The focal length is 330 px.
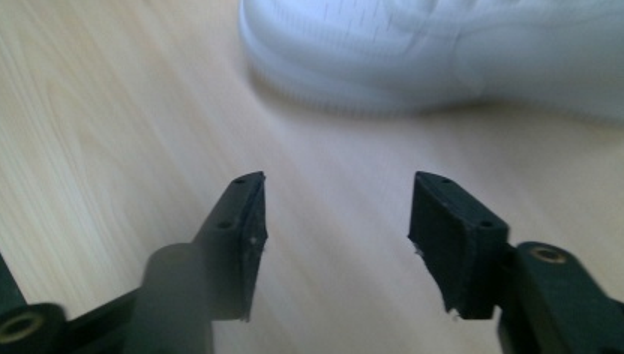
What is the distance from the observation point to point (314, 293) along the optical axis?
18.5cm

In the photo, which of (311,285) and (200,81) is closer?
(311,285)

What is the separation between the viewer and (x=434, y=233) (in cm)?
8.6

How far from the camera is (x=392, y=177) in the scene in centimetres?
19.5

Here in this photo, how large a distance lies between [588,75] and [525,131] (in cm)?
4.0

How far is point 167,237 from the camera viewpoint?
0.620 feet

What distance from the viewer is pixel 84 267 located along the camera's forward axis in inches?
7.30

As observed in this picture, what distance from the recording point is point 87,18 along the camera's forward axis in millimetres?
215

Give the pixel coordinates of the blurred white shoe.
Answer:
(444, 48)

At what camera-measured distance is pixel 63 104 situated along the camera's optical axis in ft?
0.67

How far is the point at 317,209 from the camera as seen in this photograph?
19.3cm

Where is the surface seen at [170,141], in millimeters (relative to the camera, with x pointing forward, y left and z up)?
(199, 87, 22)

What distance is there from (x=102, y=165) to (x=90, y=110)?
1.49 inches

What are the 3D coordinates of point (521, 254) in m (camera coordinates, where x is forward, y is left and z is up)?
(0.066, -0.043, -0.016)

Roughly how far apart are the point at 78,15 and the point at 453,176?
0.27 m

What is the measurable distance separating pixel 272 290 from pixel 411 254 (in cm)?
8.3
